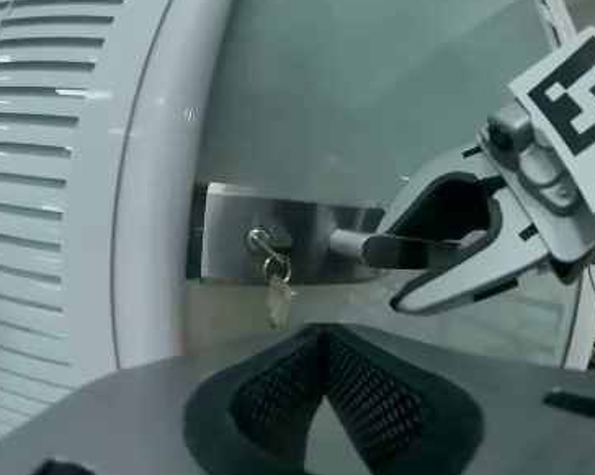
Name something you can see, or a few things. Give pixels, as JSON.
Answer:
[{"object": "key", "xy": [273, 271]}, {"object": "handle", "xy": [357, 252]}]

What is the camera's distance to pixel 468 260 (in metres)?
0.13

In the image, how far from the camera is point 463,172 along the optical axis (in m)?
0.16

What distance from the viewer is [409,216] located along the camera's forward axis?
189 millimetres

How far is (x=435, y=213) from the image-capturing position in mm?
188

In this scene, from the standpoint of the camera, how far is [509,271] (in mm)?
106

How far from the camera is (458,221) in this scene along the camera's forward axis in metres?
0.19
